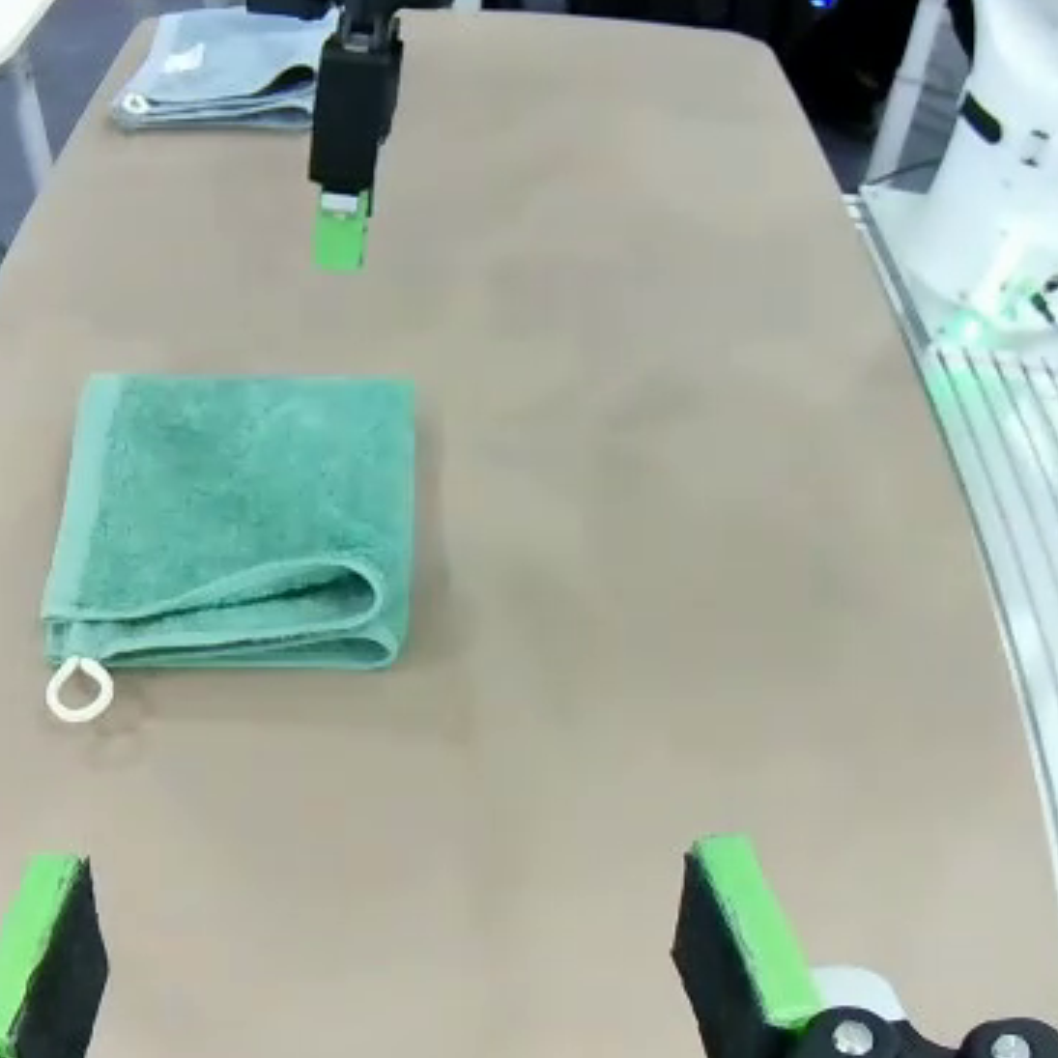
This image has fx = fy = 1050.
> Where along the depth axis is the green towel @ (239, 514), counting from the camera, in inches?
21 inches from the camera.
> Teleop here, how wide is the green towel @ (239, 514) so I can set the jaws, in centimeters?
Looks like 18 centimeters.
